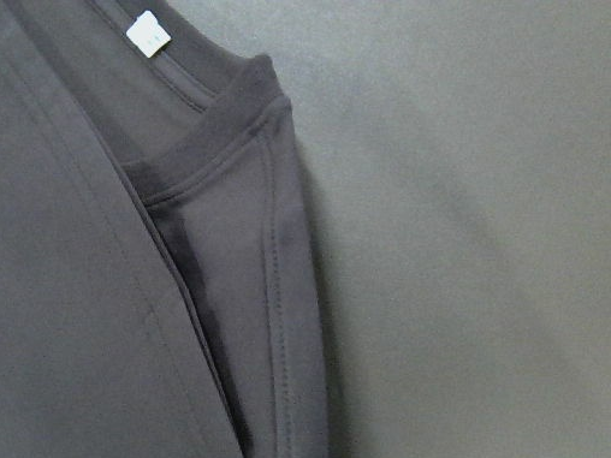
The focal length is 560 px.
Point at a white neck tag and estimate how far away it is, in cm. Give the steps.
Position in the image: (147, 35)
Opposite edges: (135, 45), (159, 24)
Apparent size = √((159 − 135)² + (45 − 24)²) = 32 px
Real size ≈ 1.3 cm
Depth = focal length × real size / apparent size = 560 × 1.3 / 32 = 22.8 cm
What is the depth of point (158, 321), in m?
0.224
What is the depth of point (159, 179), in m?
0.226
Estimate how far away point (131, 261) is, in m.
0.229
